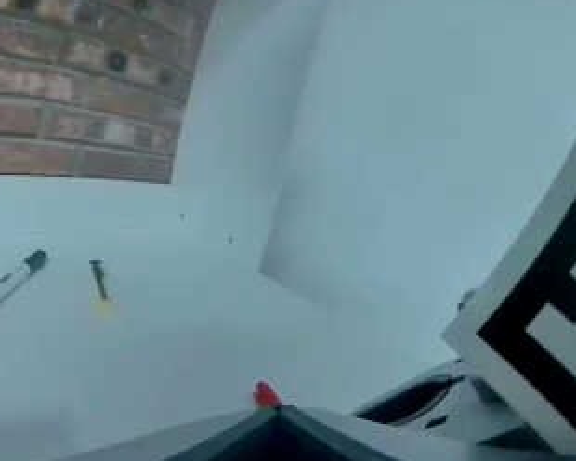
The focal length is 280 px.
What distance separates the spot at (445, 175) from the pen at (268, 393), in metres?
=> Approximately 0.306m
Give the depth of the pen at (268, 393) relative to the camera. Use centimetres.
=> Approximately 18.0cm
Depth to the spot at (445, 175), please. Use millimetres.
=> Approximately 319mm
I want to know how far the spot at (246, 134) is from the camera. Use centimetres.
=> Approximately 42.6cm
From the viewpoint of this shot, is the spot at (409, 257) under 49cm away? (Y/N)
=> Y
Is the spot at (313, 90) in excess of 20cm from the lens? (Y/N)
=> Y
